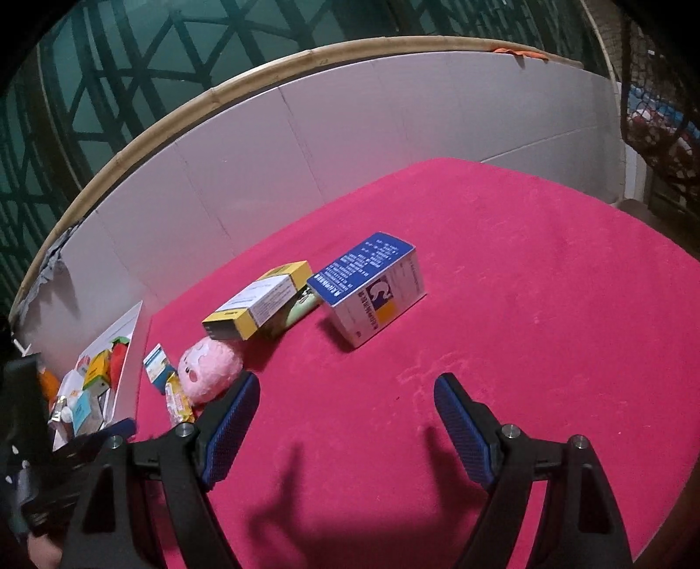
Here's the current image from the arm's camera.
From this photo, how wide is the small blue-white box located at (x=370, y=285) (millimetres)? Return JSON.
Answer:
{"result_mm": 79}
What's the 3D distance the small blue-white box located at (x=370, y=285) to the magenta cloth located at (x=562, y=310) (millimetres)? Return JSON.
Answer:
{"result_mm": 152}
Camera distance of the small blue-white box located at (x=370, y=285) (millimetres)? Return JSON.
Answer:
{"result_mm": 190}
